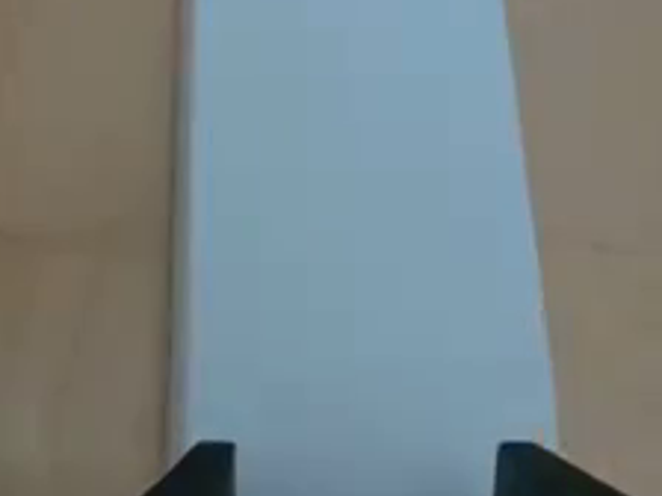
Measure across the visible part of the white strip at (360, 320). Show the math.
Real span ≈ 5.1 cm
Edge pixels: (178, 329), (539, 313)
Apparent span = √((539 - 178)² + (329 - 313)²) = 361 px
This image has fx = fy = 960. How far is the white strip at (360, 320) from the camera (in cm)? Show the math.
Distance = focal length · real span / apparent span = 960 · 5.1 / 361 = 13.6 cm
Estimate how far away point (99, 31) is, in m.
0.14
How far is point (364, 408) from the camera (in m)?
0.12
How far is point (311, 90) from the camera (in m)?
0.14
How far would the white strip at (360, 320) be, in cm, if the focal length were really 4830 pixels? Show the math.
Distance = focal length · real span / apparent span = 4830 · 5.1 / 361 = 68.2 cm
